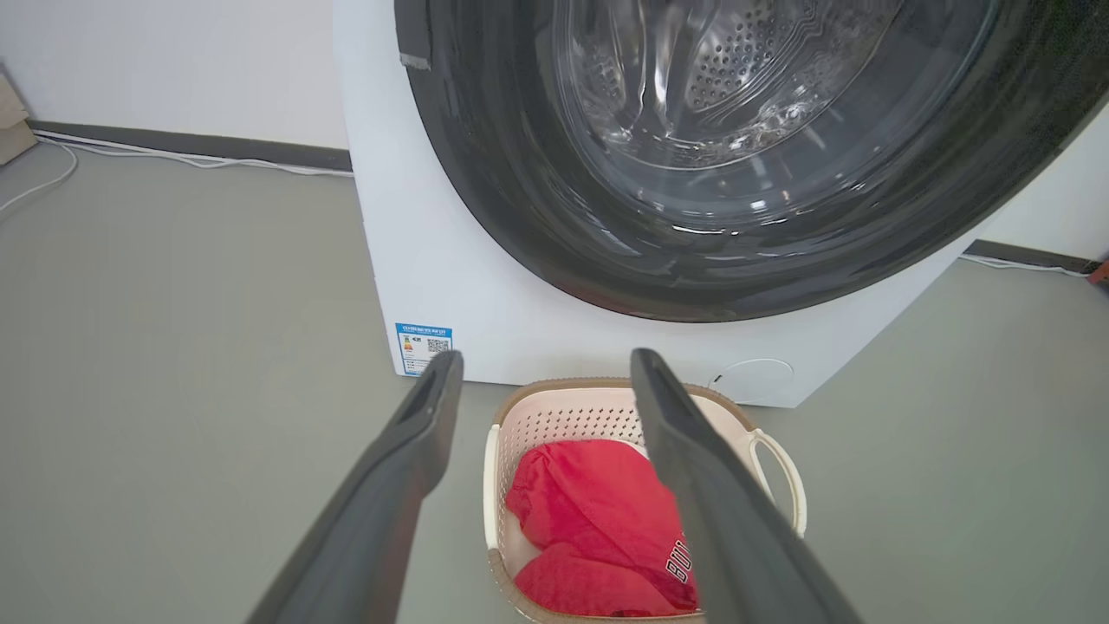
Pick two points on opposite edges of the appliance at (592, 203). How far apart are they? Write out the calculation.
Actual span ≈ 55.4 cm
Edges: (360, 203), (1002, 203)
Apparent span = 1002 - 360 = 642 px
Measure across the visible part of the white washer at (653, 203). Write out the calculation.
Actual span ≈ 55.3 cm
Edges: (360, 203), (999, 204)
Apparent span = √((999 - 360)² + (204 - 203)²) = 639 px
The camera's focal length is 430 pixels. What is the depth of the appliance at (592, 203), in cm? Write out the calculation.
Depth = focal length · actual span / apparent span = 430 · 55.4 / 642 = 37.1 cm
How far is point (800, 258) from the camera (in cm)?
39.5
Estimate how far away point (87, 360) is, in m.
0.555
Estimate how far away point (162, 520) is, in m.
0.448
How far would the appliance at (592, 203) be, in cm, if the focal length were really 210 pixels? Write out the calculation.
Depth = focal length · actual span / apparent span = 210 · 55.4 / 642 = 18.1 cm
